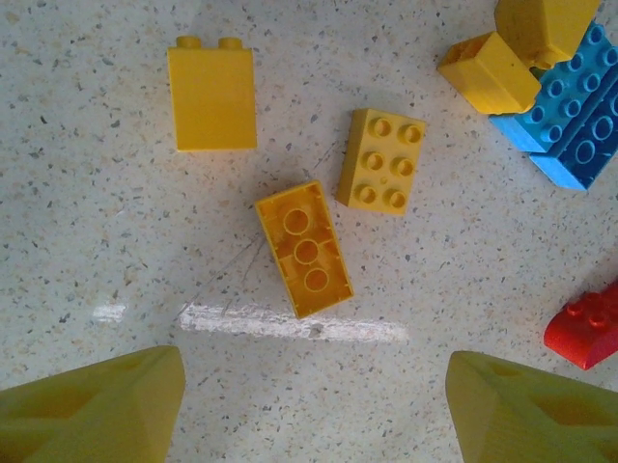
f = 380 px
Query: In the picture from the camera on the wrist, what's the up/down difference between the studs-up yellow brick seen at (x=210, y=79) and the gripper's direction line?
Result: 59 mm up
Query: What's the horizontal offset of the studs-up yellow brick seen at (x=210, y=79) from the tool tip in this view?
Result: 40 mm to the left
Query: Quick one: depth of the glossy yellow brick seen at (x=294, y=217)?
Result: ~180 mm
Query: How far sideways must you move the gripper to be aligned with the glossy yellow brick seen at (x=294, y=217)?
Result: 10 mm to the left
